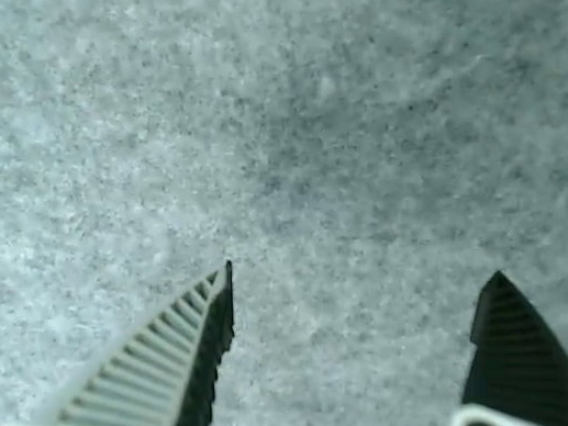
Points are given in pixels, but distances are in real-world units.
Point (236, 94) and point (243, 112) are 0.2 inches apart.
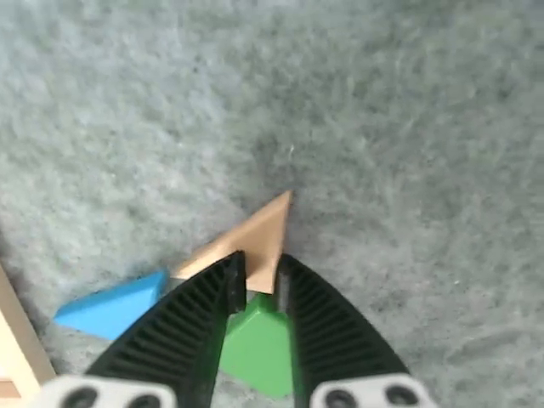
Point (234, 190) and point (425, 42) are 2.4 inches apart.
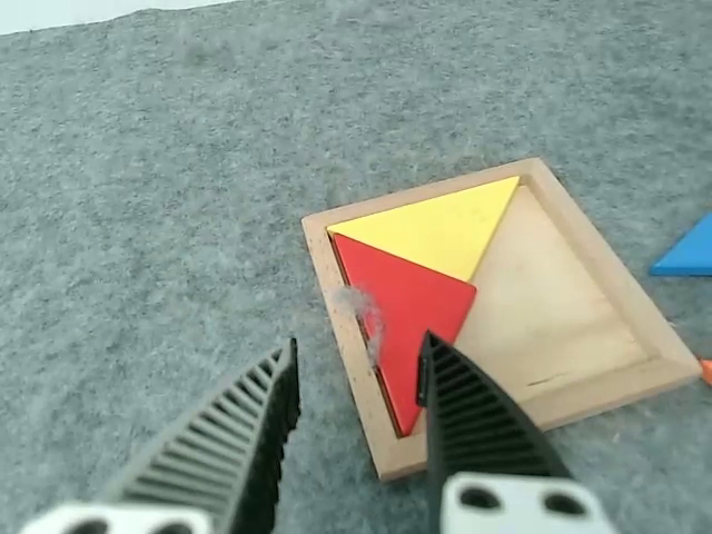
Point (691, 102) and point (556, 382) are 7.6 inches apart.
